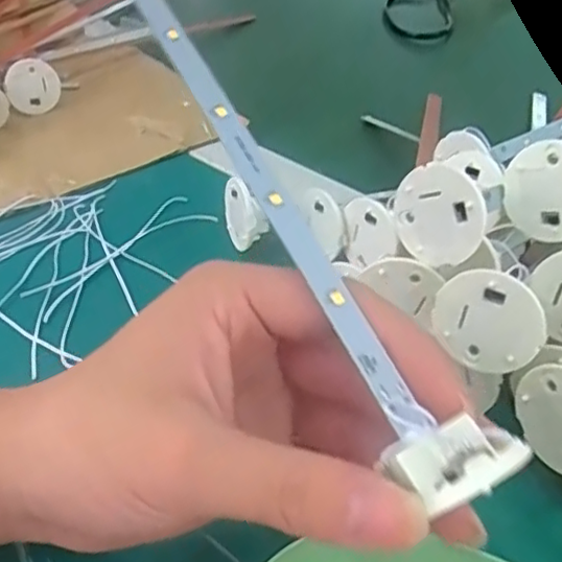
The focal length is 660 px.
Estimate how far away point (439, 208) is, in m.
0.251
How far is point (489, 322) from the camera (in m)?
0.240
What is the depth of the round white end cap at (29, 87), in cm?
48.3
